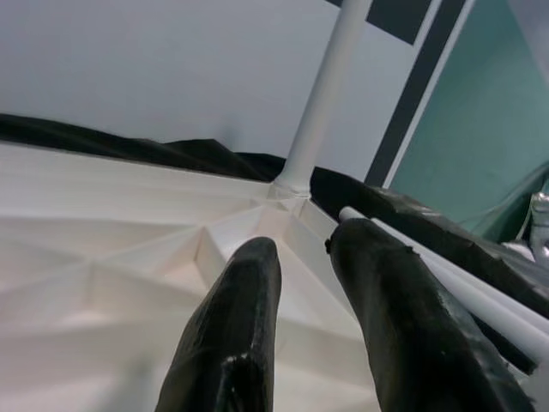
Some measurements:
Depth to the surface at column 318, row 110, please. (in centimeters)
Looks like 40.2 cm.
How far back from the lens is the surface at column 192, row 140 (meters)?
The surface at column 192, row 140 sits about 0.579 m away.
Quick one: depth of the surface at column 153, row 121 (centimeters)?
Looks like 57.5 cm.
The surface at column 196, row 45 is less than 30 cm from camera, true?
No
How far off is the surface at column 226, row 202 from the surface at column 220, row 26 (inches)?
Roughly 14.2 in.
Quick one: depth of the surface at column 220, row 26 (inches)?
The surface at column 220, row 26 sits about 22.1 in away.
